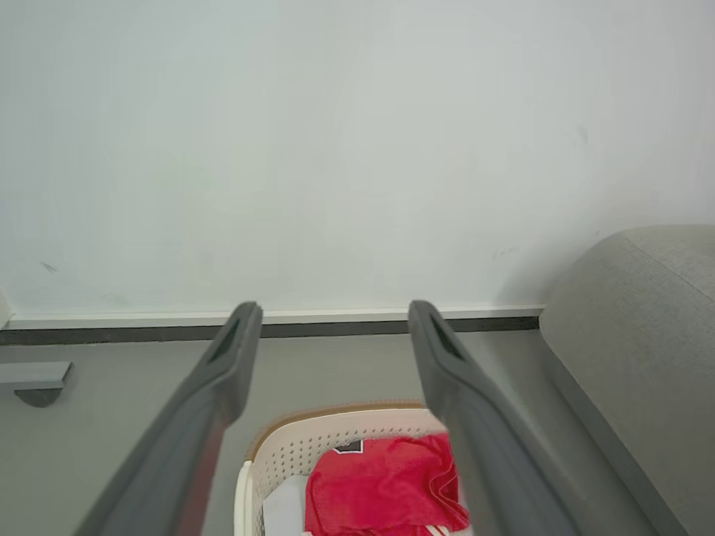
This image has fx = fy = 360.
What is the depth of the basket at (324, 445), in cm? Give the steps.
True span ≈ 23.4 cm
Opposite edges: (235, 497), (404, 400)
Apparent span = √((404 - 235)² + (497 - 400)²) = 195 px
Depth = focal length · true span / apparent span = 360 · 23.4 / 195 = 43.2 cm
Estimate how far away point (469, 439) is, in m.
0.07
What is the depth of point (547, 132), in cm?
57.3
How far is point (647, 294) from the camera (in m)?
0.48
